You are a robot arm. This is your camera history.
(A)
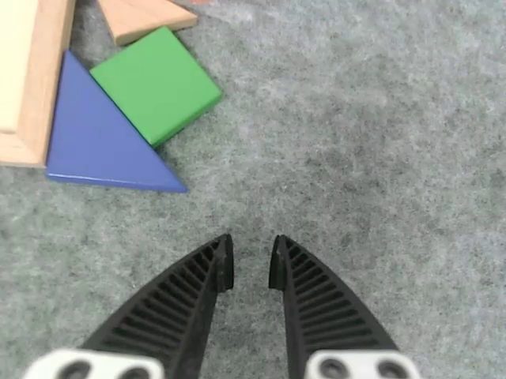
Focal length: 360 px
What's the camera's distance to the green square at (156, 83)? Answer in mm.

About 137 mm

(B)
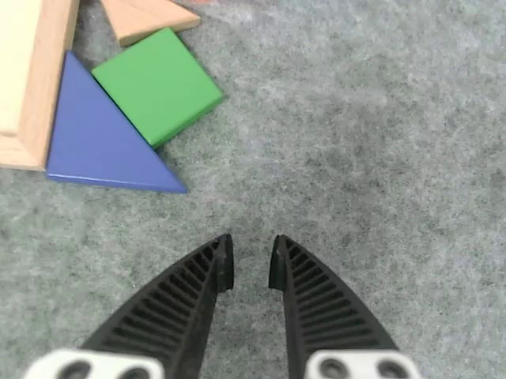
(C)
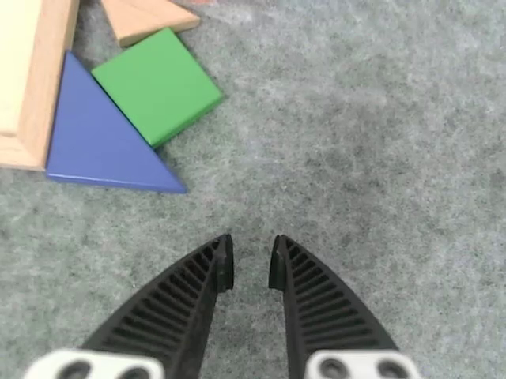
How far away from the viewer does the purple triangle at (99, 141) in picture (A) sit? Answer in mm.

About 128 mm

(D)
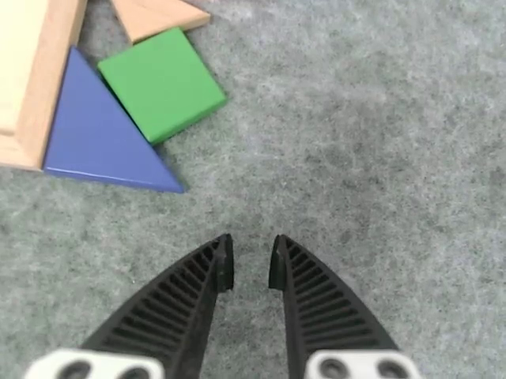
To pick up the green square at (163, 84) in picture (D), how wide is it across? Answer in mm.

About 35 mm

